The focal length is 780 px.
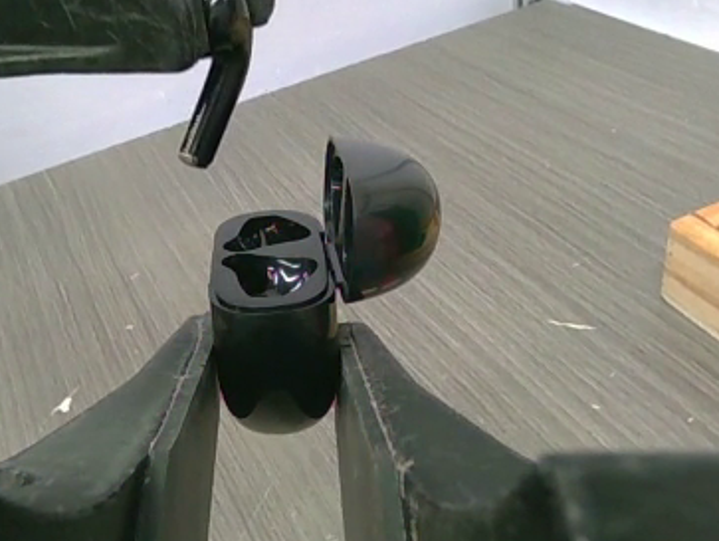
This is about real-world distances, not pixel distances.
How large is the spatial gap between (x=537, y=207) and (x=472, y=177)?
0.062 metres

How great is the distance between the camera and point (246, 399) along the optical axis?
127 mm

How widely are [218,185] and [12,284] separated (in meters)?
0.176

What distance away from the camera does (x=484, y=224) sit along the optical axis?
1.750 ft

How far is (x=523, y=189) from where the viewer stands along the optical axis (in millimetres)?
564

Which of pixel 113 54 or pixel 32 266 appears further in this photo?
pixel 32 266

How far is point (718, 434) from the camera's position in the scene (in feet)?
1.238

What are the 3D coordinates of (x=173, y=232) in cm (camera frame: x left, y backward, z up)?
(14.0, -57.3, 2.8)

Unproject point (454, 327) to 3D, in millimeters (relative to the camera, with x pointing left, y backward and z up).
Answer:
(-54, -456, -33)

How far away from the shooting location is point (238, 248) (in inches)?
5.23

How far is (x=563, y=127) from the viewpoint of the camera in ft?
2.057

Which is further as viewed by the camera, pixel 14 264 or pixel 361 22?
pixel 361 22

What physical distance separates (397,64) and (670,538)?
2.520 ft

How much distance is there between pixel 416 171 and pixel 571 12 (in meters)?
0.768

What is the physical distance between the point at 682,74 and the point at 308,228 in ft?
2.064

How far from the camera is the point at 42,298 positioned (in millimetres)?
526

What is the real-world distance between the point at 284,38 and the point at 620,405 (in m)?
0.538

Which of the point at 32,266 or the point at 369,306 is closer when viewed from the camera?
the point at 369,306

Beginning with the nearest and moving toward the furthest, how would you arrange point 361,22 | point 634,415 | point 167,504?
point 167,504, point 634,415, point 361,22

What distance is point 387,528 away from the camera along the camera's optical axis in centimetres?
6.7

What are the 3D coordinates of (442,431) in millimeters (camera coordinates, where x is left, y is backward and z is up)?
(-9, -92, -19)

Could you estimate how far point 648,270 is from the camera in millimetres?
478

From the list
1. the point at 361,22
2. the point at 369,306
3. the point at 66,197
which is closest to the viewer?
the point at 369,306
